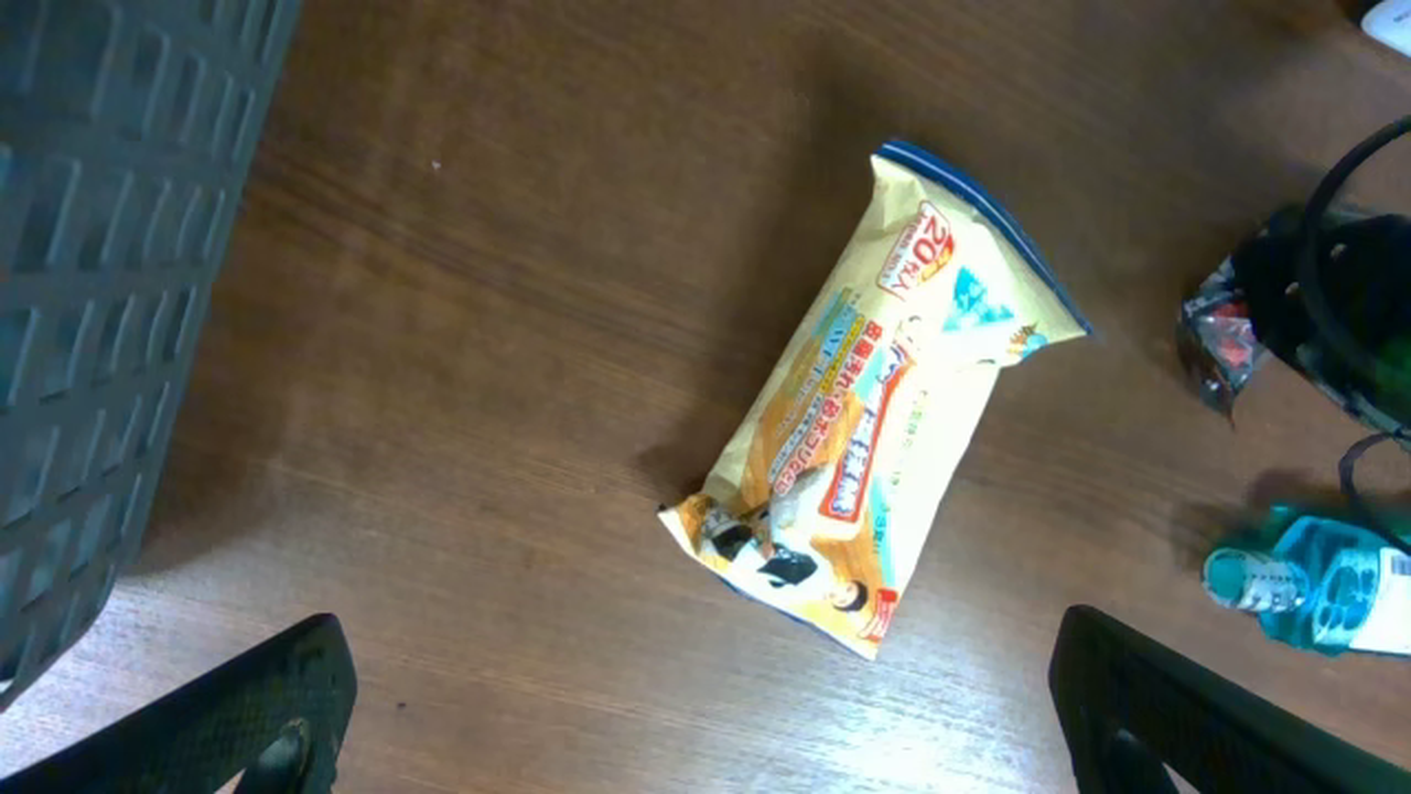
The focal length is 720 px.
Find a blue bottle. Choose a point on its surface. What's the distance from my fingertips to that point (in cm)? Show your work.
Where the fingertips would meet: at (701, 651), depth ≈ 9.5 cm
Blue bottle: at (1326, 585), depth ≈ 36.8 cm
Forward = object depth - fingertip depth = 36.8 - 9.5 = 27.3 cm
Right of the fingertips ≈ 32.2 cm
Down from the fingertips ≈ 6.4 cm
Straight-line distance = sqrt(forward^2 + right^2 + down^2) = sqrt(27.3^2 + 32.2^2 + 6.4^2) = 42.7 cm
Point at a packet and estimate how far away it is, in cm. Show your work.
Position in the image: (942, 301)
Opposite edges: (766, 602), (1002, 208)
Size in pixels = sqrt((1002 - 766)^2 + (602 - 208)^2) = 459 px
Physical size ≈ 19.7 cm
Depth = focal length * physical size / size in pixels = 720 * 19.7 / 459 = 30.9 cm
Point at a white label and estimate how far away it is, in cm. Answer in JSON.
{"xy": [1374, 636], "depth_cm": 37.1}
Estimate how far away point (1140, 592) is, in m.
0.397
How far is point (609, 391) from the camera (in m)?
0.331
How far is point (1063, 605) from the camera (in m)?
0.390
